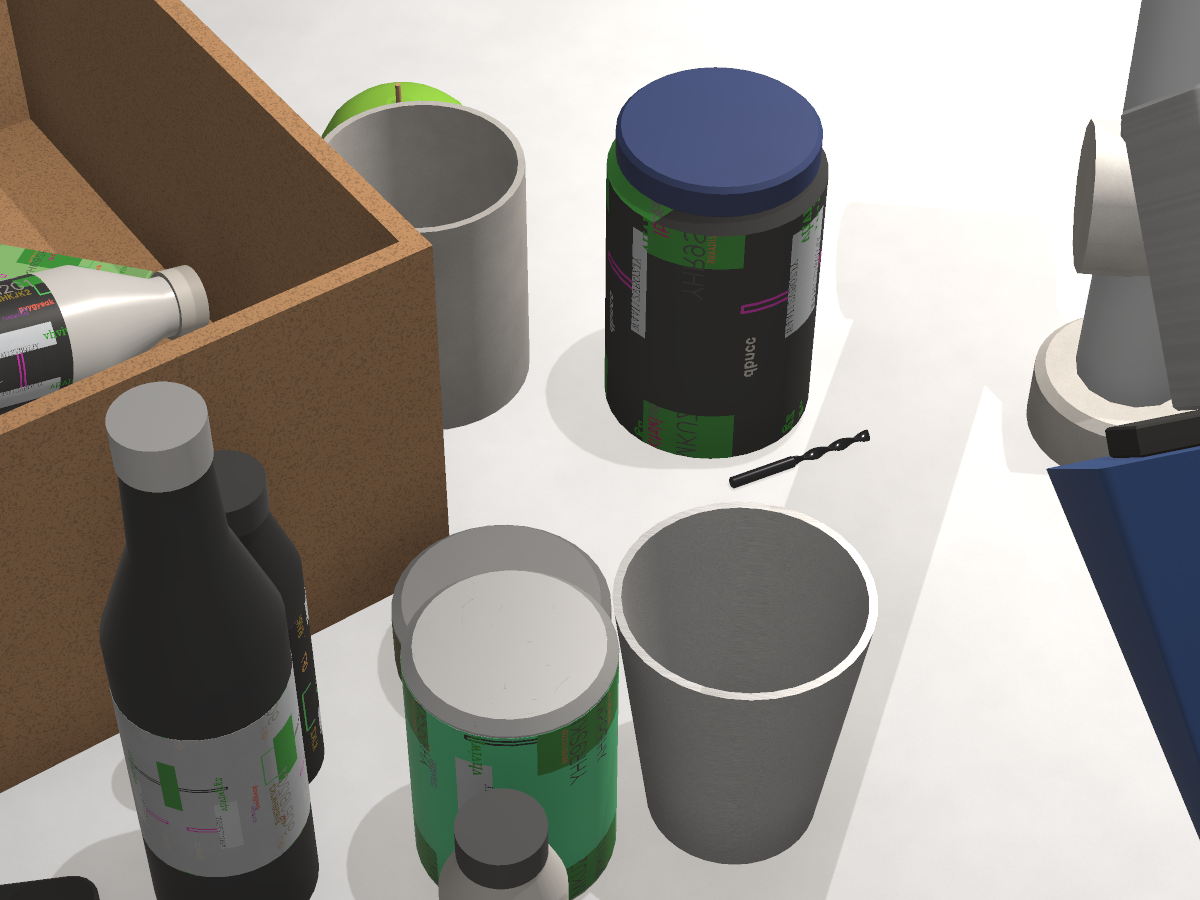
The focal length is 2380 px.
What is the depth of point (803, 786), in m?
0.841
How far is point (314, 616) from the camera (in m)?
0.942
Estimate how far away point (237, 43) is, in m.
1.236
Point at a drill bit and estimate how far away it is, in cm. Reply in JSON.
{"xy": [794, 460], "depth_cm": 101.3}
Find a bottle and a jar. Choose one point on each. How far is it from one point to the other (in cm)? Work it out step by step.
Bottle: pixel (87, 324), depth ≈ 96.7 cm
Jar: pixel (713, 261), depth ≈ 93.5 cm
Offset across the image ≈ 25.4 cm
Depth offset = 96.7 - 93.5 = 3.2 cm
Distance = sqrt(offset across the image^2 + depth offset^2) = sqrt(25.4^2 + 3.2^2) = 25.6 cm
